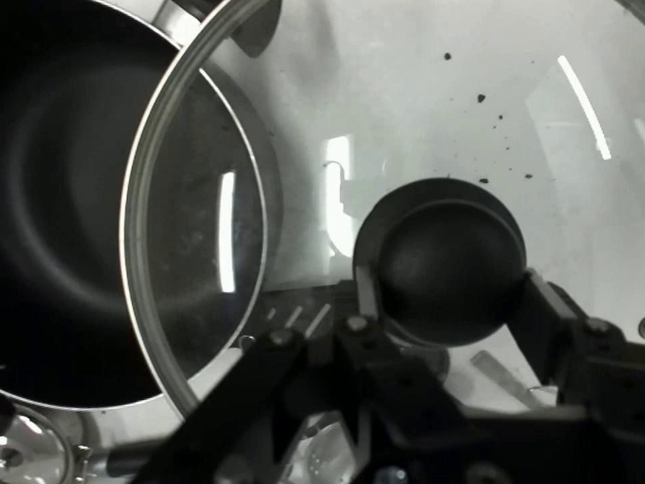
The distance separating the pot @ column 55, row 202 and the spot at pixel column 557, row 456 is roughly 42.1cm.
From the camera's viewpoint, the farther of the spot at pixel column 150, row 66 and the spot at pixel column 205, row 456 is the spot at pixel column 150, row 66.
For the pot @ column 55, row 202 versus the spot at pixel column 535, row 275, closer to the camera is the spot at pixel column 535, row 275.
